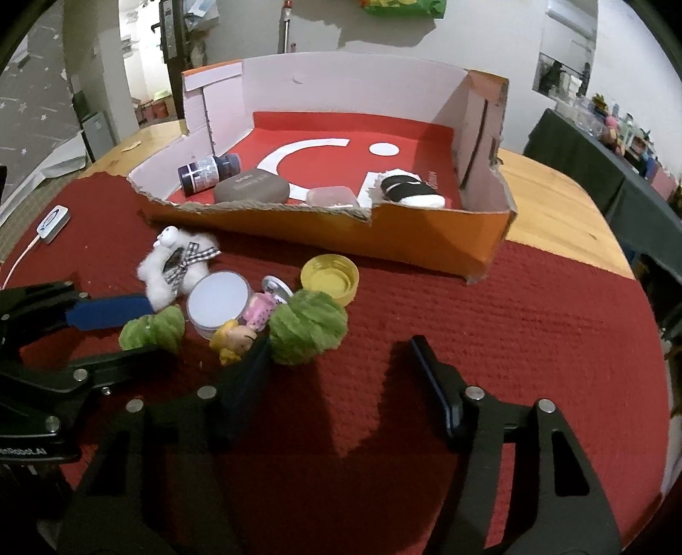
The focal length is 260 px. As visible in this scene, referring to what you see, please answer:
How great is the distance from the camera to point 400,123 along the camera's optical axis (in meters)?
0.263

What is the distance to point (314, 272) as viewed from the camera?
141 millimetres

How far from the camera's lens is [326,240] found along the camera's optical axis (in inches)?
5.78

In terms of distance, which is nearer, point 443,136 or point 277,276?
point 277,276

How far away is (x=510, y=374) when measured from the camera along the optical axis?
0.111 m

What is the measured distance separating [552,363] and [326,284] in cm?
14.4

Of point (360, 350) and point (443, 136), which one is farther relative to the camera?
point (443, 136)

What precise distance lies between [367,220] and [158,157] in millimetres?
204

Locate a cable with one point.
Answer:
[53, 218]

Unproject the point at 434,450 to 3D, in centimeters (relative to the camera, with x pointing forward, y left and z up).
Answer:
(9.1, -4.2, -7.8)

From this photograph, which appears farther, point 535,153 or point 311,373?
point 535,153

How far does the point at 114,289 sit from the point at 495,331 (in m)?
0.258

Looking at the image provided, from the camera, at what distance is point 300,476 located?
8.6cm

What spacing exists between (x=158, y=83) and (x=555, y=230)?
5182mm

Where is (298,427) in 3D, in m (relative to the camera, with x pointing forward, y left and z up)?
(0.100, 0.017, -0.067)

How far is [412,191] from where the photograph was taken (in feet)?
0.513

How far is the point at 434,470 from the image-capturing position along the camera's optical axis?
0.085 m

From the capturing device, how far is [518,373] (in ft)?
0.363
